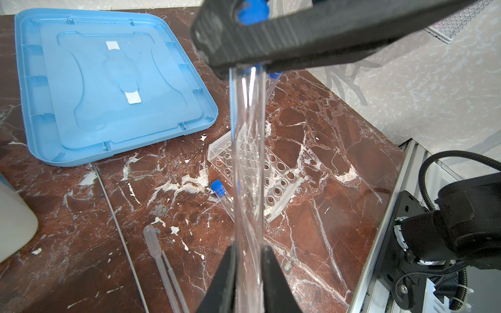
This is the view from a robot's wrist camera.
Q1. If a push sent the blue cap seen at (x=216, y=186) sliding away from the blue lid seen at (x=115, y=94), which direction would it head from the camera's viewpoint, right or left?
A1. right

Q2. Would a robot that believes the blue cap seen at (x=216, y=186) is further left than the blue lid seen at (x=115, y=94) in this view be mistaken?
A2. yes

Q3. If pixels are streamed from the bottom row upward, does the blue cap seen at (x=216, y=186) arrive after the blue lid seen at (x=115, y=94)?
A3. no

